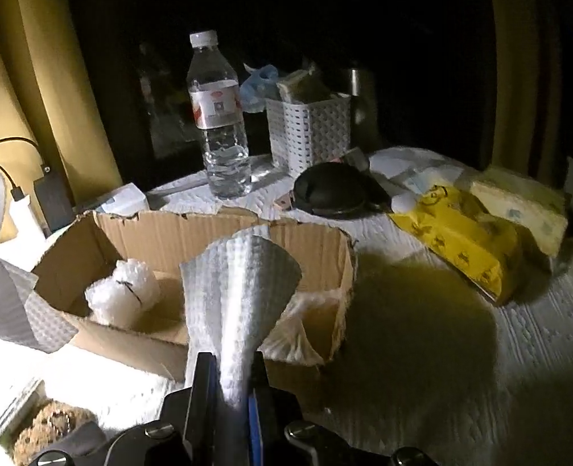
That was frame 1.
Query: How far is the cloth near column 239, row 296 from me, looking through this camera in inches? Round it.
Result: 4 inches
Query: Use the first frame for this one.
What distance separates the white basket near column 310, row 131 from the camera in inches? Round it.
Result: 18 inches
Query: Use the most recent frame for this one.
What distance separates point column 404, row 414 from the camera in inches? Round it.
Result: 8 inches
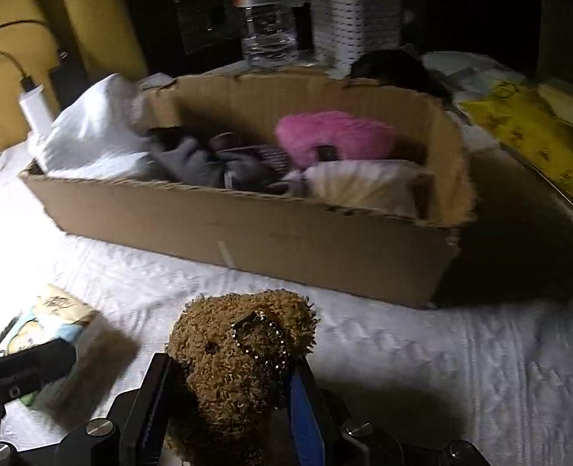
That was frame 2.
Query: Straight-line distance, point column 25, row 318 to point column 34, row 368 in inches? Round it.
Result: 2 inches
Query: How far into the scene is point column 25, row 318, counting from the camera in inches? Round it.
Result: 6 inches
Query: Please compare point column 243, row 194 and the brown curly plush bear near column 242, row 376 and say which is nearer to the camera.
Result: The brown curly plush bear near column 242, row 376
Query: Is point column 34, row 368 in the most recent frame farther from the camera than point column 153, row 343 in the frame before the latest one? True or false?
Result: False
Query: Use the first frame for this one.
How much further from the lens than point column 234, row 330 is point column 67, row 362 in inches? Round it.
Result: 6 inches
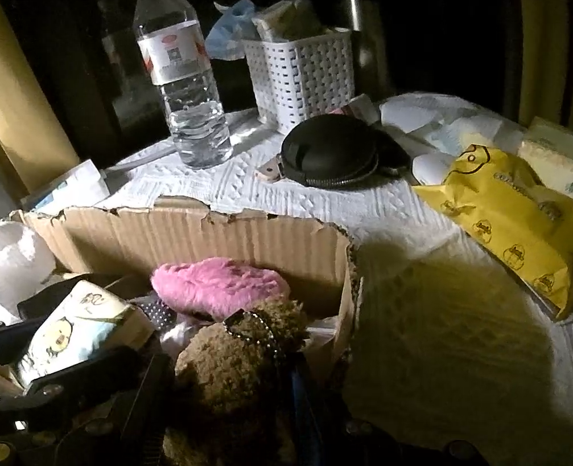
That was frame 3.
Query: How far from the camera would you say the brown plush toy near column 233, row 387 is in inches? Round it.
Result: 4 inches
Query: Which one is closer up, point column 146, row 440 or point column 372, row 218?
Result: Point column 146, row 440
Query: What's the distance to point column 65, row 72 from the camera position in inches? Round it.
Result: 13 inches
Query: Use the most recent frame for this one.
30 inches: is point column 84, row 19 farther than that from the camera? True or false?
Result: False
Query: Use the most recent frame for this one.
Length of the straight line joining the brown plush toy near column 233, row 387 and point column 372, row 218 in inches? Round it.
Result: 8 inches
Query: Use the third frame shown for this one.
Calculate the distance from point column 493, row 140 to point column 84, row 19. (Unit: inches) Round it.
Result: 19 inches
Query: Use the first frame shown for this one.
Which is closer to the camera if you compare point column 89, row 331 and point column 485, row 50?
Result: Point column 89, row 331
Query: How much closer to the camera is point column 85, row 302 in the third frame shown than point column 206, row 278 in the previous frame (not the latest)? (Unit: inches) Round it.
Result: 2 inches
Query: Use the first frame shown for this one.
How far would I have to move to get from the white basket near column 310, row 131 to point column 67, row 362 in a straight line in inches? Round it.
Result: 16 inches
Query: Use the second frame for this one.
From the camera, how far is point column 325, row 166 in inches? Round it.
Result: 9 inches
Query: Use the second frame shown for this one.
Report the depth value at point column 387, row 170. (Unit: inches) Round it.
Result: 8 inches
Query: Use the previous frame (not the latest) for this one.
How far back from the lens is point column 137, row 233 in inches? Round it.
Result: 8 inches
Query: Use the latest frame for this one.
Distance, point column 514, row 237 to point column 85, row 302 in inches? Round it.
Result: 10 inches
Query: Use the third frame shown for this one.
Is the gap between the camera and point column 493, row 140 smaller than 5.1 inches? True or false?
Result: False
